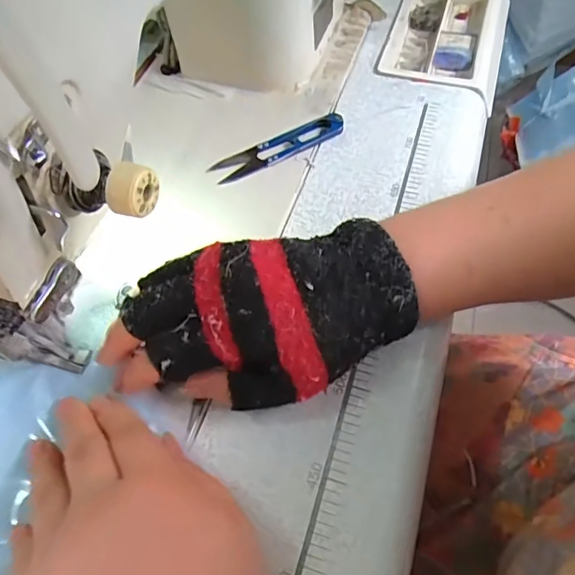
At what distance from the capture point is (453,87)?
0.403 metres

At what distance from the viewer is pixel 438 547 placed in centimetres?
41.2

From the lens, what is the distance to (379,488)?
0.796ft

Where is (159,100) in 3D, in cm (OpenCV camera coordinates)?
(-10.8, -15.8, 41.6)

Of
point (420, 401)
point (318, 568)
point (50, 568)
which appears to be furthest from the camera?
point (420, 401)

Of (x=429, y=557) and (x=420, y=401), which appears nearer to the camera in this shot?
(x=420, y=401)

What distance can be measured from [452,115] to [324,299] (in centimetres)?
23.8

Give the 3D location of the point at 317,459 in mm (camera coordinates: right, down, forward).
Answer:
(15, 87, 249)

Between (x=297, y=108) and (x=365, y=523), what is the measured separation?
313 mm

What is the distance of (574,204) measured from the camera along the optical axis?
0.266 m

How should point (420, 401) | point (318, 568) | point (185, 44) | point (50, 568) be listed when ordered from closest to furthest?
point (50, 568), point (318, 568), point (420, 401), point (185, 44)

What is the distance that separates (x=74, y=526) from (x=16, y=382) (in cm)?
11.4

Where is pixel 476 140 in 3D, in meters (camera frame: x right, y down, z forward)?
(0.147, -0.115, 0.385)

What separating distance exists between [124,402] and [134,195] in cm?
12.8

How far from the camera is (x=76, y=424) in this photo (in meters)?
0.246

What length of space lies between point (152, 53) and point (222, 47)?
3.75 inches

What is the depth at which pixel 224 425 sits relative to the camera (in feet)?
0.854

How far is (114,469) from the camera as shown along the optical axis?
0.690ft

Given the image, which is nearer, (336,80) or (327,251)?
(327,251)

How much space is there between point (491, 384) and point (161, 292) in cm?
30.8

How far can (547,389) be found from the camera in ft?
1.341

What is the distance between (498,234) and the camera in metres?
0.265

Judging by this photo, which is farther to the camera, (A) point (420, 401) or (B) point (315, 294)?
(A) point (420, 401)
